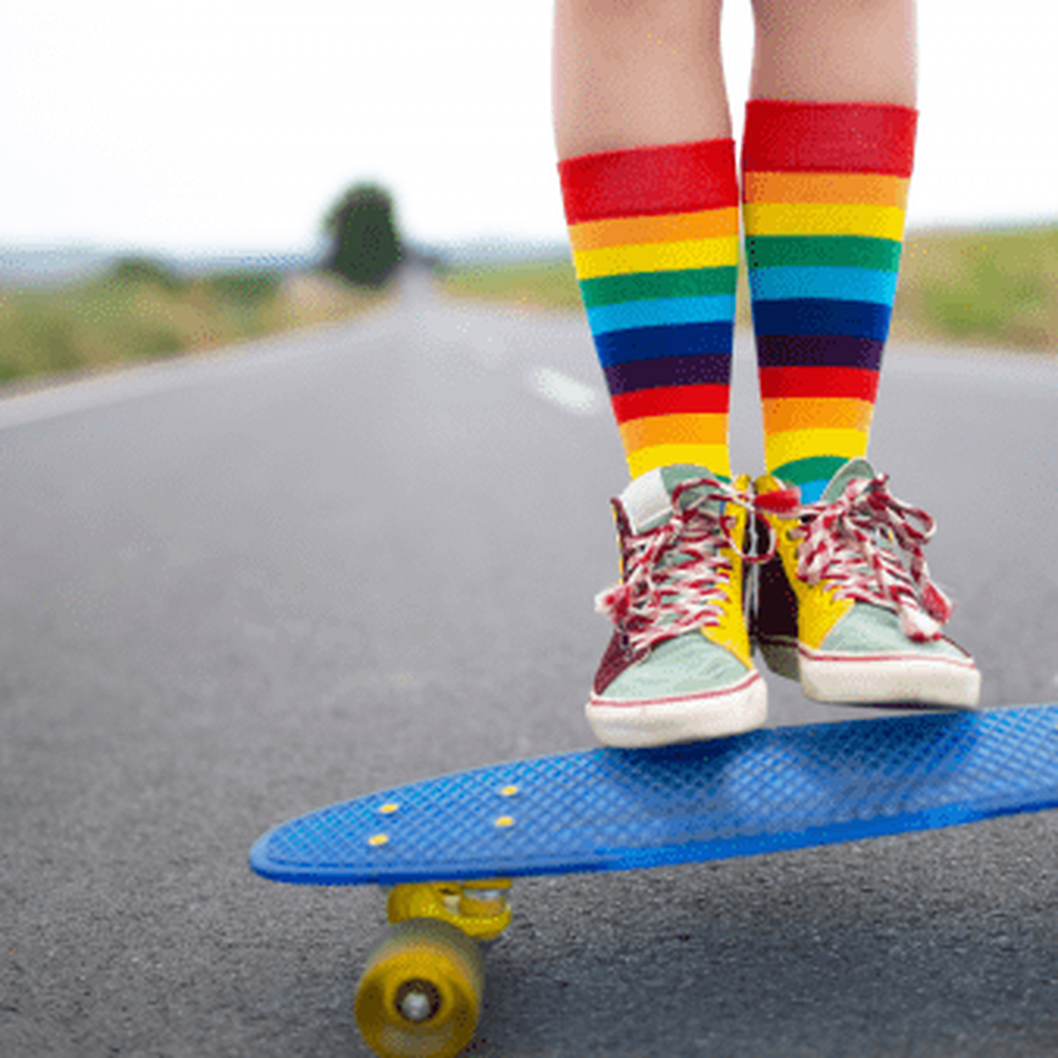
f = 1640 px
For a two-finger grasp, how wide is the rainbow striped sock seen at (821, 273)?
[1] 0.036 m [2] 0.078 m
[2]
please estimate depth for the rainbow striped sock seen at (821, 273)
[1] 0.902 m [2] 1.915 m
[1]
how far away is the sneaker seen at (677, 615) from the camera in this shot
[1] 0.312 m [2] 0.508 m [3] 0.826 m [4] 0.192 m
[3]
